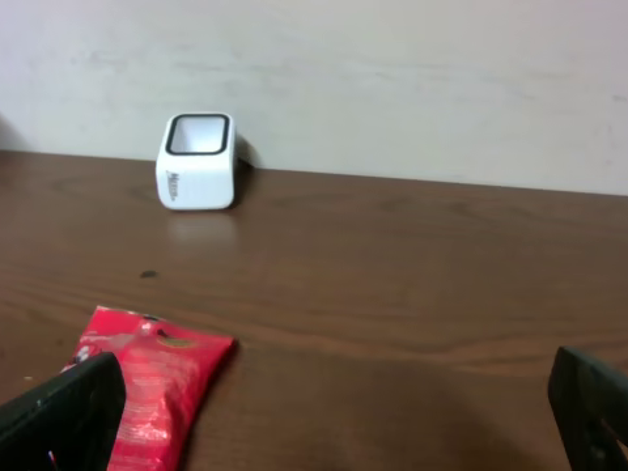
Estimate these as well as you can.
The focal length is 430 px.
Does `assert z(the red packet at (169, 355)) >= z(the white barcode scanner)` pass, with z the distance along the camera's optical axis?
no
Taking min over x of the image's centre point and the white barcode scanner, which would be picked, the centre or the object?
the object
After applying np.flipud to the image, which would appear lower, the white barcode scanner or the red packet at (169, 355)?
the white barcode scanner
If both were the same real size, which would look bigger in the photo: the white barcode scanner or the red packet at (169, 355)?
the red packet
